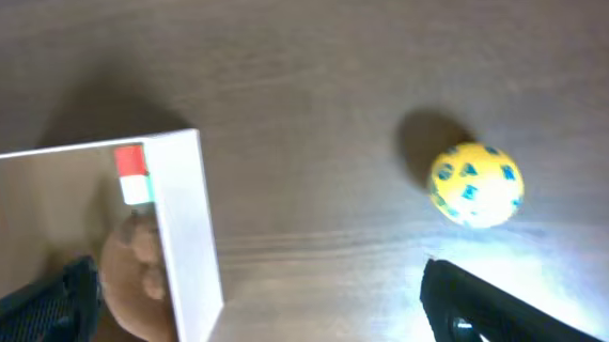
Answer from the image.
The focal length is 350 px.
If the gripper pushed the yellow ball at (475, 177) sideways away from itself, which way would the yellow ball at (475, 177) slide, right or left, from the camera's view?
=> right
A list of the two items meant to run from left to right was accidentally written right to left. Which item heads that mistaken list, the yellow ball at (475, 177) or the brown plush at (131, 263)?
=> the yellow ball
